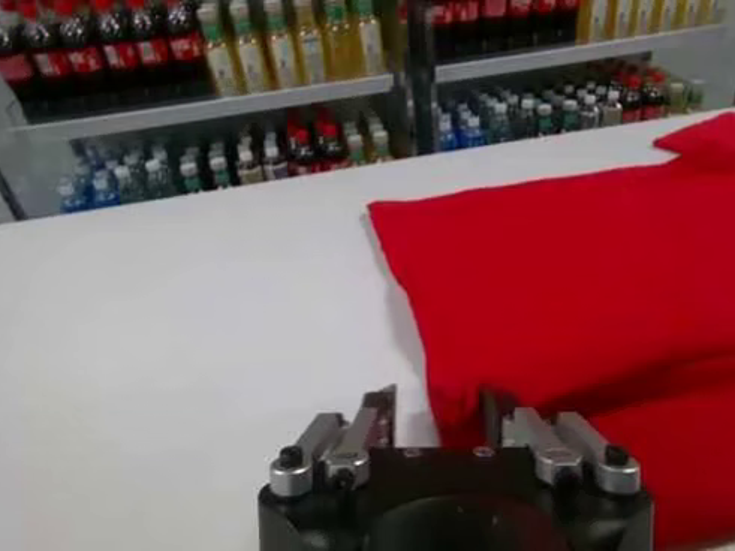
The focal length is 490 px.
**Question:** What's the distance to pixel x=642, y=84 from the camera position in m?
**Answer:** around 1.370 metres

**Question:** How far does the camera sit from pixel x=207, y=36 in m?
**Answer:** around 1.118 metres

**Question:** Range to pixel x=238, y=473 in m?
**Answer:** around 0.249 metres

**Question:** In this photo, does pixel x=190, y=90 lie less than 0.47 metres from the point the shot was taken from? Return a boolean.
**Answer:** false

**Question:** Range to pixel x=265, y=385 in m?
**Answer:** around 0.297 metres

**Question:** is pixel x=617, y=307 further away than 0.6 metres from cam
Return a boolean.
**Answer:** false

